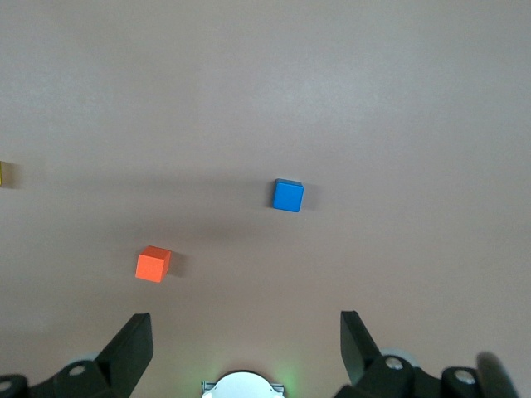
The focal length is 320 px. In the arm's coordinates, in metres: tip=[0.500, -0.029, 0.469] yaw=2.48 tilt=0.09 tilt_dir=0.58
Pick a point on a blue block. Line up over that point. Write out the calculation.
Blue block: pixel (288, 191)
Spot straight below the gripper: (267, 181)
Gap right in the image ≈ 0.039 m
Gap up in the image ≈ -0.011 m
Image right, in the arm's axes = (cos(yaw), sin(yaw)) = (cos(2.48), sin(2.48)) = (-0.789, 0.614)
Image up, in the arm's axes = (-sin(yaw), cos(yaw)) = (-0.614, -0.789)
Move = gap right × image right + gap up × image up = 0.039 × (-0.789, 0.614) + (-0.011) × (-0.614, -0.789) = (-0.024, 0.033) m
New position = tip + move = (0.500, -0.029) + (-0.024, 0.033) = (0.476, 0.004) m
Distance to move = √((-0.024)² + 0.033²) = 0.041 m
Lined up before moving (within 0.02 m)? 0.041 ≥ 0.02, so no
